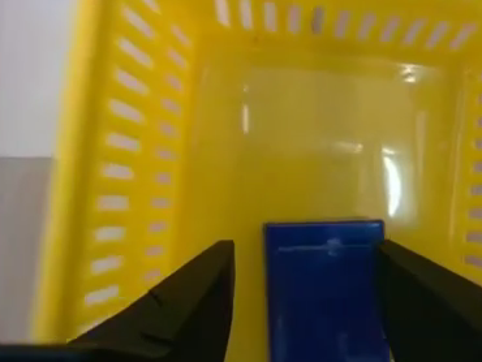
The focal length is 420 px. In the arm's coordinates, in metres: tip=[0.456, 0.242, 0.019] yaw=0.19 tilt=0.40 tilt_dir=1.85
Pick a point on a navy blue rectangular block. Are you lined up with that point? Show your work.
Navy blue rectangular block: pixel (323, 307)
Going straight down, the gripper lands at: (307, 254)
Gap right in the image ≈ 0.004 m
Gap up in the image ≈ -0.012 m
Image right, in the arm's axes = (cos(yaw), sin(yaw)) = (cos(0.19), sin(0.19)) = (0.982, 0.189)
Image up, in the arm's axes = (-sin(yaw), cos(yaw)) = (-0.189, 0.982)
Move = gap right × image right + gap up × image up = 0.004 × (0.982, 0.189) + (-0.012) × (-0.189, 0.982) = (0.006, -0.011) m
New position = tip + move = (0.456, 0.242) + (0.006, -0.011) = (0.462, 0.231) m
Length of the move = √(0.006² + (-0.011)²) = 0.013 m
Lined up (within 0.02 m)? 0.013 < 0.02, so yes
